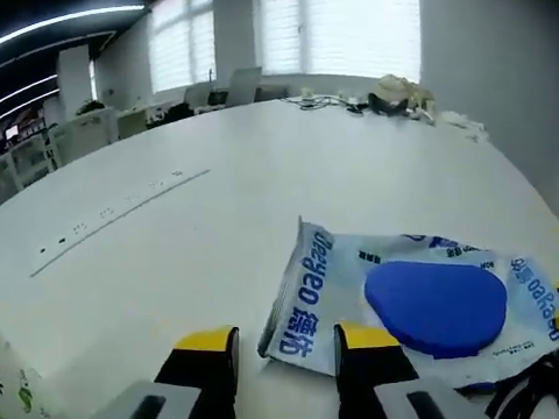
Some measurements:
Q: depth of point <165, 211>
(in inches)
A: 10.1 inches.
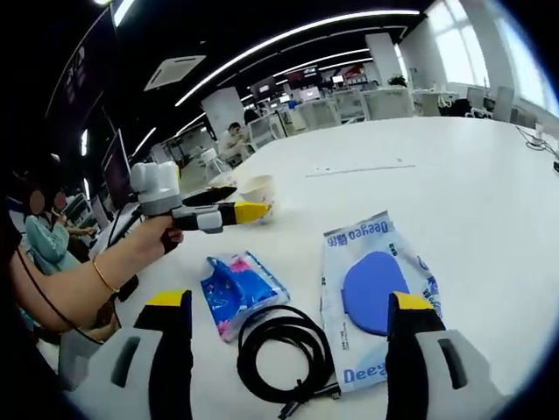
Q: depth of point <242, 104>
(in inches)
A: 209.1 inches.
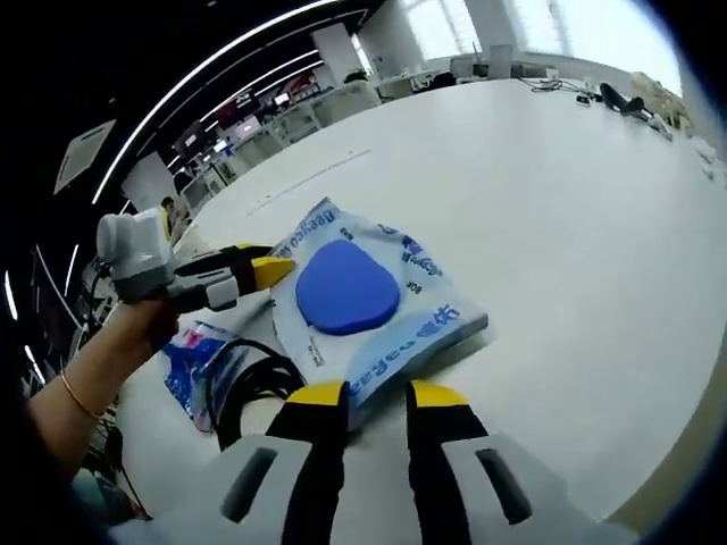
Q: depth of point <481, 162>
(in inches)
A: 10.4 inches.
